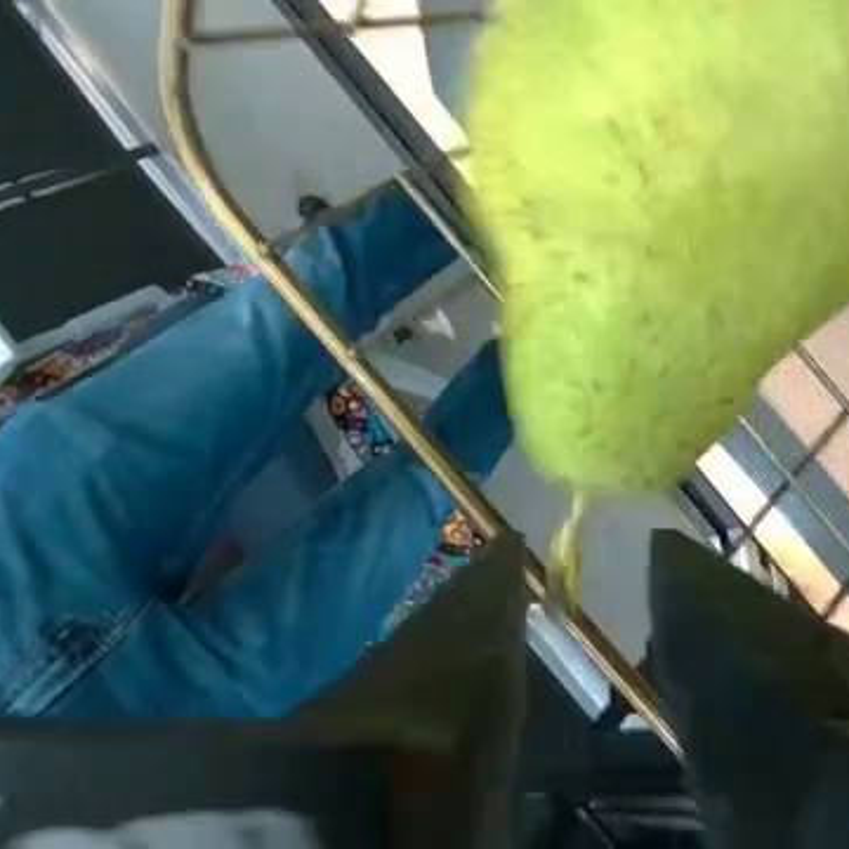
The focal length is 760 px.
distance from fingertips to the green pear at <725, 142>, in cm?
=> 5.8 cm
